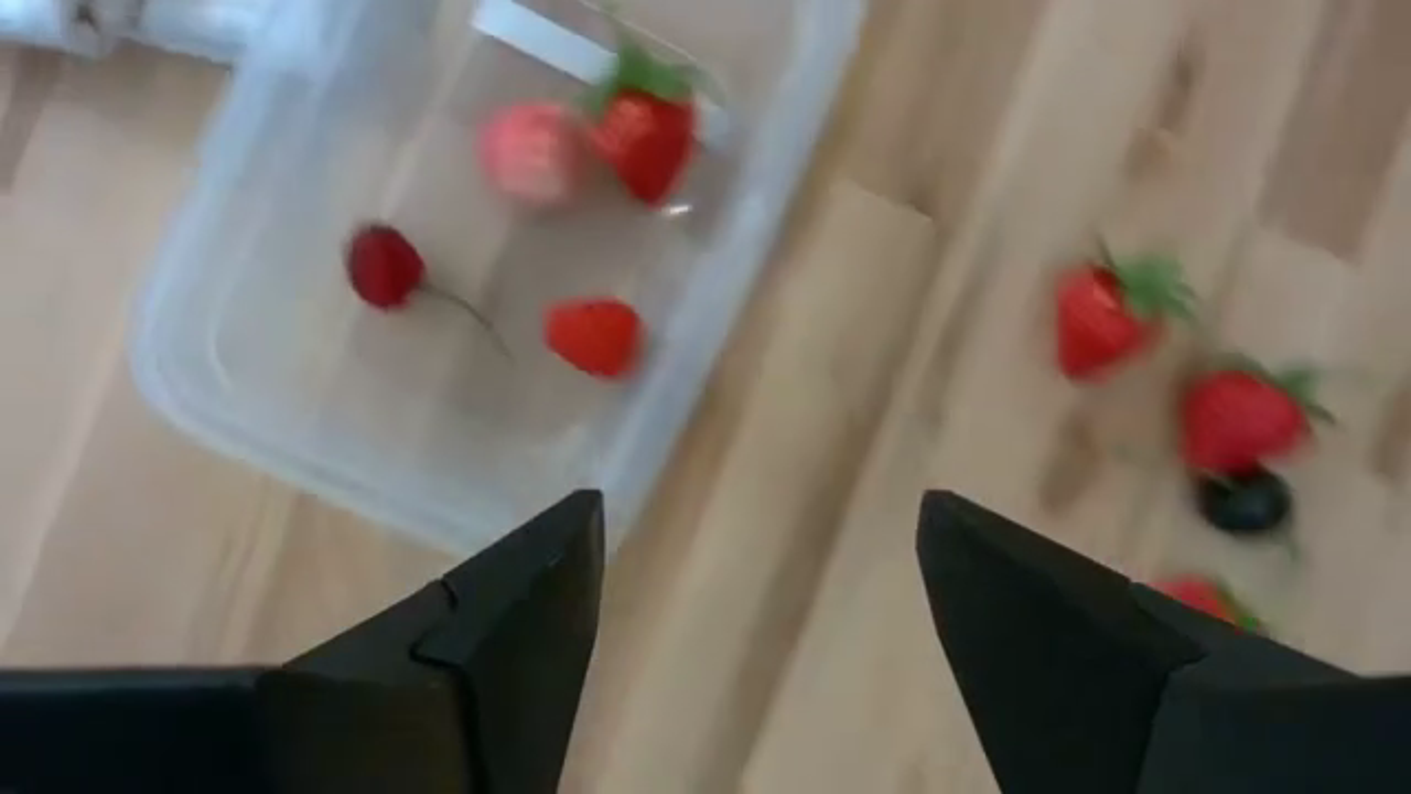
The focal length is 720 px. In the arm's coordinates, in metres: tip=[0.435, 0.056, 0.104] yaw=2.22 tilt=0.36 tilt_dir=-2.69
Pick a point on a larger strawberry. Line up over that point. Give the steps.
Larger strawberry: pixel (1251, 409)
Where the gripper would land: (717, 466)
Error right in the picture ≈ 0.162 m
Error up in the picture ≈ 0.018 m
Picture right, in the arm's axes = (cos(yaw), sin(yaw)) = (cos(2.22), sin(2.22)) = (-0.605, 0.797)
Picture up, in the arm's axes = (-sin(yaw), cos(yaw)) = (-0.797, -0.605)
Move = error right × picture right + error up × picture up = 0.162 × (-0.605, 0.797) + 0.018 × (-0.797, -0.605) = (-0.112, 0.118) m
Target = tip + move = (0.435, 0.056) + (-0.112, 0.118) = (0.323, 0.174) m
Distance to move = √((-0.112)² + 0.118²) = 0.163 m
Lined up to begin with (within 0.02 m)? 0.163 ≥ 0.02, so no
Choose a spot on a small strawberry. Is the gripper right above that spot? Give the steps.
Small strawberry: pixel (596, 329)
Where the gripper would land: (717, 466)
Error right in the picture ≈ -0.036 m
Error up in the picture ≈ 0.041 m
Picture right, in the arm's axes = (cos(yaw), sin(yaw)) = (cos(2.22), sin(2.22)) = (-0.605, 0.797)
Picture up, in the arm's axes = (-sin(yaw), cos(yaw)) = (-0.797, -0.605)
Move = error right × picture right + error up × picture up = -0.036 × (-0.605, 0.797) + 0.041 × (-0.797, -0.605) = (-0.011, -0.053) m
Target = tip + move = (0.435, 0.056) + (-0.011, -0.053) = (0.424, 0.003) m
Distance to move = √((-0.011)² + (-0.053)²) = 0.054 m
Lined up (within 0.02 m)? 0.054 ≥ 0.02, so no
